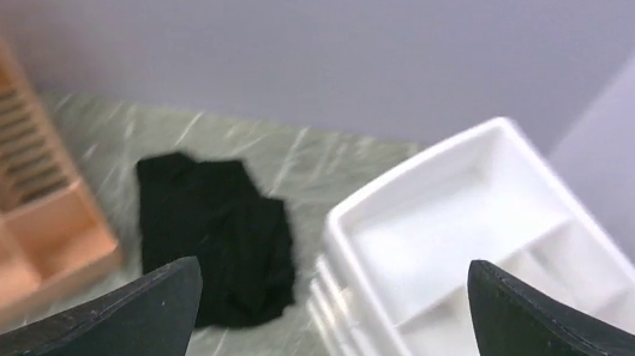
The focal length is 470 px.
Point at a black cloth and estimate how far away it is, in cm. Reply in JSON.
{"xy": [203, 211], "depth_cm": 57.0}
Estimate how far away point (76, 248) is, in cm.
54.6
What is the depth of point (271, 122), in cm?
67.8
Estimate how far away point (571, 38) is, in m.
0.522
